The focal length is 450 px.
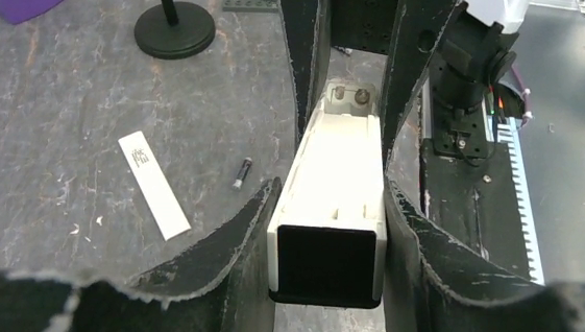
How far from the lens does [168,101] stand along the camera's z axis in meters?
0.604

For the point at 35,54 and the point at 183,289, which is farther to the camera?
the point at 35,54

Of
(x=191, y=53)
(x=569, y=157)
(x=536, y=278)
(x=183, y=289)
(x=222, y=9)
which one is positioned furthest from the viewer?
(x=222, y=9)

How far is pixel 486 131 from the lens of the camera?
1.876ft

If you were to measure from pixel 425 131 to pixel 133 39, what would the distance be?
1.443 ft

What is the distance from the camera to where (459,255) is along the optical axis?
0.278 ft

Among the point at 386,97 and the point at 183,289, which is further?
the point at 386,97

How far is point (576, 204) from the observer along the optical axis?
0.521 metres

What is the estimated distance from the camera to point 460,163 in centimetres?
55.0

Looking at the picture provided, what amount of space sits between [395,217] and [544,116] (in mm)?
594

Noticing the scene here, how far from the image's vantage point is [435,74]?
618 millimetres

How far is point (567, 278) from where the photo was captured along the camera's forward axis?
471mm

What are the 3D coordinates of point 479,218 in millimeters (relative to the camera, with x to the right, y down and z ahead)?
(217, 61, 507)

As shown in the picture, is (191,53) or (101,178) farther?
(191,53)

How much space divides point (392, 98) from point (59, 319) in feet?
0.541

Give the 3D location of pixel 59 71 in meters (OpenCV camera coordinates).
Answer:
(-0.313, -0.129, 0.631)

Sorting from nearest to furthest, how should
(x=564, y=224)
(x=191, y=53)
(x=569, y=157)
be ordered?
1. (x=564, y=224)
2. (x=569, y=157)
3. (x=191, y=53)

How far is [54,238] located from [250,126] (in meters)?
0.246

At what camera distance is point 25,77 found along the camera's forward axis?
2.047 feet

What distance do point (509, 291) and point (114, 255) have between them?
485 millimetres

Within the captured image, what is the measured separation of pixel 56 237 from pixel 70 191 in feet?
0.182

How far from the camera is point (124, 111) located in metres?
0.596

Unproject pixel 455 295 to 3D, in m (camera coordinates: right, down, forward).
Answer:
(0.022, 0.017, 0.059)
